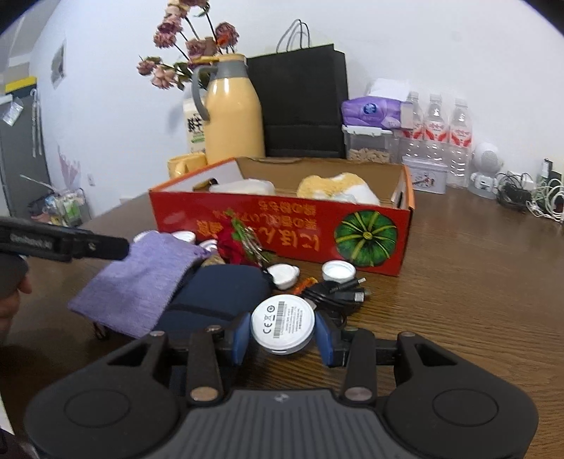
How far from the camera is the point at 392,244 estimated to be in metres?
0.226

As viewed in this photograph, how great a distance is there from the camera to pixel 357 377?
0.064m

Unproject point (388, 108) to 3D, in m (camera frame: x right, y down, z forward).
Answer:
(0.211, -0.293, 0.436)

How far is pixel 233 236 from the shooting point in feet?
0.789

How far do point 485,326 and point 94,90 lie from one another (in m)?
1.775

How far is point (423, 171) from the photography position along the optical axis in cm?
47.9

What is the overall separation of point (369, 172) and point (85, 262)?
0.477m

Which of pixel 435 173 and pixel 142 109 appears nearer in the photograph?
pixel 435 173

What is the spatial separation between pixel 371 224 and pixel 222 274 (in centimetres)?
13.8

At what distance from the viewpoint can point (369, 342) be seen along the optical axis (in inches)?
3.34

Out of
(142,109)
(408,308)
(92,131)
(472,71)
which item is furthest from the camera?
(92,131)

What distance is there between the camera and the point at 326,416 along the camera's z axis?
4.9 cm

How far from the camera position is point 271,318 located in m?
0.144

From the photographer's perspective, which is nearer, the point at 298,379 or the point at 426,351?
the point at 426,351

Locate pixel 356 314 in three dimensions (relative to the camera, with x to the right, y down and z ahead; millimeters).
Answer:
(60, 49, 205)

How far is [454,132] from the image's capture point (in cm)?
46.5

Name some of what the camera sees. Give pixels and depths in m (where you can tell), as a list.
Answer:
- black cable [335,295]
- navy case [219,293]: 0.193 m
- round white disc [283,323]: 0.141 m

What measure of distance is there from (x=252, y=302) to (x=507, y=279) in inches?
11.07
